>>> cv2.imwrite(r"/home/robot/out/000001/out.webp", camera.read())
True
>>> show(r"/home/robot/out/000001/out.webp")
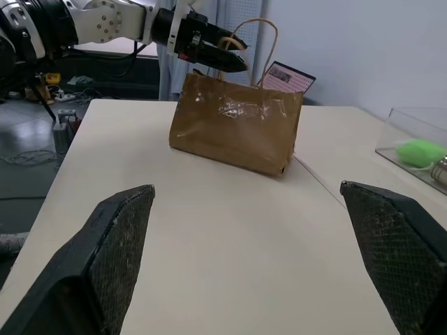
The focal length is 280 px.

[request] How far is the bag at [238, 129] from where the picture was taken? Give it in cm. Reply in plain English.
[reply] That's 42.6 cm.
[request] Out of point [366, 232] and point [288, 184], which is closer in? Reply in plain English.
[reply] It looks like point [366, 232] is nearer.
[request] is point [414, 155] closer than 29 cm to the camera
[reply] Nope
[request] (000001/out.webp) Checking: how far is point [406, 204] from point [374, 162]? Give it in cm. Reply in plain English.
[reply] About 50.8 cm.
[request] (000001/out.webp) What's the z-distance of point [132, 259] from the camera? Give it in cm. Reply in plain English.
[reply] 8.0 cm from the camera.
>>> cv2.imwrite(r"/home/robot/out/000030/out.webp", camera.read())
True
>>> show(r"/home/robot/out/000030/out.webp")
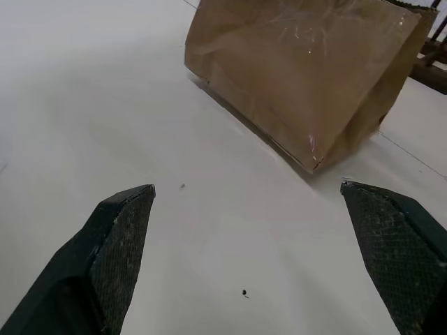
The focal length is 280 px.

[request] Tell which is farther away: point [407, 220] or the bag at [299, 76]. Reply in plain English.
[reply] It would be the bag at [299, 76].
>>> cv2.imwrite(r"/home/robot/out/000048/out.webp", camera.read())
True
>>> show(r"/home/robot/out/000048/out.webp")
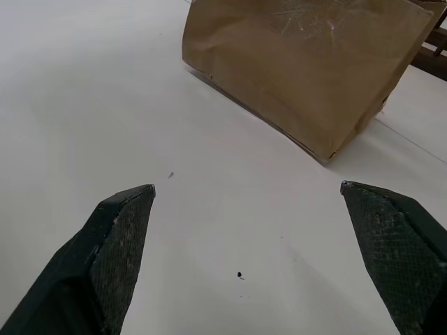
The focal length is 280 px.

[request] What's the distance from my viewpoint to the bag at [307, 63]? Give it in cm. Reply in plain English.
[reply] It's about 23.0 cm away.
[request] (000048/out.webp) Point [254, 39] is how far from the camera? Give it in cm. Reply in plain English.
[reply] About 24.7 cm.
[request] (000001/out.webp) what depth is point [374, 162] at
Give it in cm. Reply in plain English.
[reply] That's 51.8 cm.
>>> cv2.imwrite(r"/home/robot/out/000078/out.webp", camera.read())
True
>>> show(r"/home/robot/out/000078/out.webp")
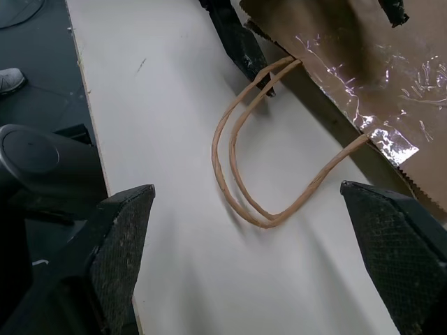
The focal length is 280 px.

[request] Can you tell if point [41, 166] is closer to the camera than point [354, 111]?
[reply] Nope
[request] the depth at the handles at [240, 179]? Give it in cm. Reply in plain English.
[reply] Looks like 15.6 cm.
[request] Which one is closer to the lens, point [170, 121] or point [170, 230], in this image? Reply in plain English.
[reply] Point [170, 230], by the look of it.
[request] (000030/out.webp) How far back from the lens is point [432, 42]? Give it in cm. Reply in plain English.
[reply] The camera is 44.4 cm from point [432, 42].
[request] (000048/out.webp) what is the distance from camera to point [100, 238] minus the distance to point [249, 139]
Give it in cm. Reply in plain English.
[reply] Depth difference is -19.8 cm.
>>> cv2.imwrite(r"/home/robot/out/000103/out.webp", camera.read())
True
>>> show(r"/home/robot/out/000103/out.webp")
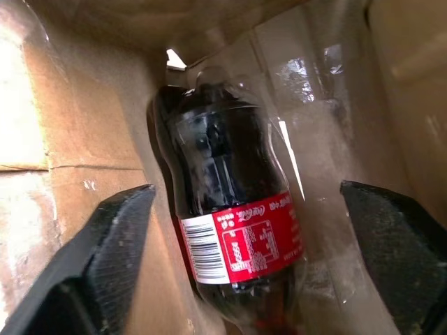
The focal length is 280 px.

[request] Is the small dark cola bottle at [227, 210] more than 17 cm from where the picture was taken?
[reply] Nope
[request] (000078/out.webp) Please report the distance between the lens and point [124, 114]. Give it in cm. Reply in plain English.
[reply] Somewhere near 17.6 cm.
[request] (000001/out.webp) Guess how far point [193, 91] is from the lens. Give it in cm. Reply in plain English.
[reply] About 44.6 cm from the camera.
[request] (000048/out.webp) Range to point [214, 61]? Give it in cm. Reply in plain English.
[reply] Looks like 27.8 cm.
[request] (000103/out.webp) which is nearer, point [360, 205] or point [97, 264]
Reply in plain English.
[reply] It's point [97, 264].
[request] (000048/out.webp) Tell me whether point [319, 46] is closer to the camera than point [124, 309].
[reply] Nope
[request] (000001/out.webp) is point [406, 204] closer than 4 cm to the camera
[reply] Nope
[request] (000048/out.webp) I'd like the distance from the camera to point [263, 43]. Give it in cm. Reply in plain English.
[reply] 24.4 cm, roughly.
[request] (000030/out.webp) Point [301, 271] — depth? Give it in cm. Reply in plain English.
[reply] It's 17.4 cm away.
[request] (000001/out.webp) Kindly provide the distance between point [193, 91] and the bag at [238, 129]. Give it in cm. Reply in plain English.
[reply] Just about 9.8 cm.
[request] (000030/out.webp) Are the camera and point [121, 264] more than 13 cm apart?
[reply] Nope
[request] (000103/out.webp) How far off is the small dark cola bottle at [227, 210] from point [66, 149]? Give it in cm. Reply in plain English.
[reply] Just about 6.4 cm.
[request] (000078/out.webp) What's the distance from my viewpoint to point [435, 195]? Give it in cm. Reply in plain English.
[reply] 13.8 cm.
